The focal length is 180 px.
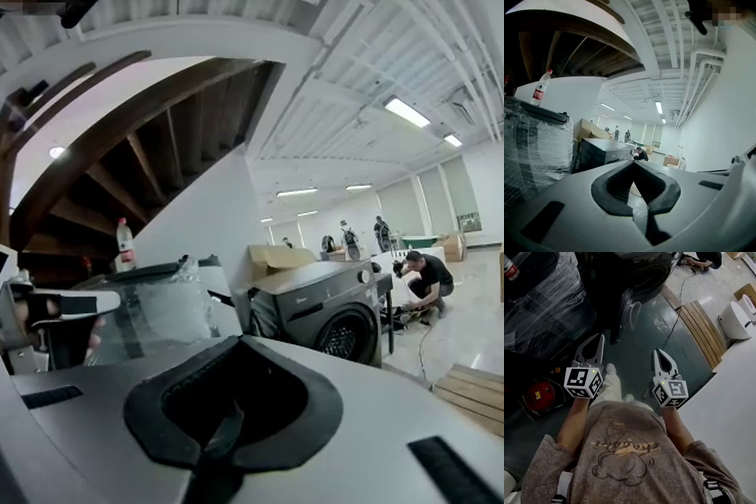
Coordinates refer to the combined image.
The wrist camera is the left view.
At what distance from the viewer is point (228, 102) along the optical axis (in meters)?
1.256

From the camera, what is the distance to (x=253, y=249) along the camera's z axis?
2.108m

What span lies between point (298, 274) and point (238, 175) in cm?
164.8

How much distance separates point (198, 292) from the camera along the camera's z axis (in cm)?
69.0

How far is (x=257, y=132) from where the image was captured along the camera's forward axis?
5.924ft

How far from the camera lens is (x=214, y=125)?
1365 mm

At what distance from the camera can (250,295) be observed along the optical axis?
3.777 feet

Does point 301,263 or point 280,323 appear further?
point 301,263

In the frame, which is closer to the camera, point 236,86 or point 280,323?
point 280,323

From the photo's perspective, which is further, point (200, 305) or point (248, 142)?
point (248, 142)

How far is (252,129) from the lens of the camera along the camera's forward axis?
1829mm

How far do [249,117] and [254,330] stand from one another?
6.996ft

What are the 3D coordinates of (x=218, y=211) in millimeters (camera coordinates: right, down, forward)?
(-386, -475, 2037)

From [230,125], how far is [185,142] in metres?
0.588

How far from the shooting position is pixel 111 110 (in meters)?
0.602

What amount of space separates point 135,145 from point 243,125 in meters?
1.495

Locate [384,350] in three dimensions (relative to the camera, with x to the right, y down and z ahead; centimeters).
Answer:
(140.6, 104.3, 153.8)
